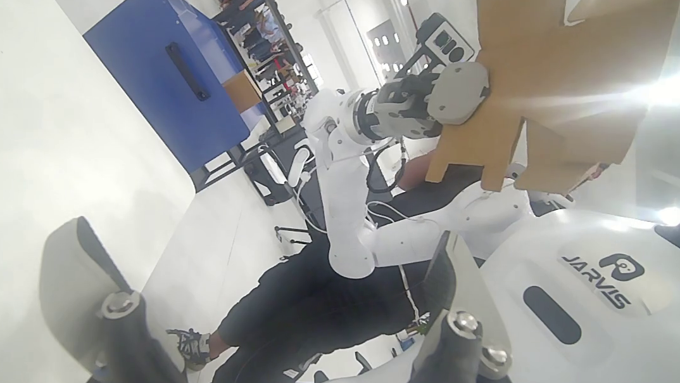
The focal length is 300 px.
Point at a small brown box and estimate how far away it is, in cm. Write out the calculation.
Location: (240, 86)
Edges: (234, 76), (252, 106)
Apparent span = sqrt((252 - 234)^2 + (106 - 76)^2) = 35 px
Physical span ≈ 9.0 cm
Distance from the camera = focal length * physical span / apparent span = 300 * 9.0 / 35 = 77.1 cm
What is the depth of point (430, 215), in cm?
57.7
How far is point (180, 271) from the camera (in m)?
1.609
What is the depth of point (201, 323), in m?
1.568
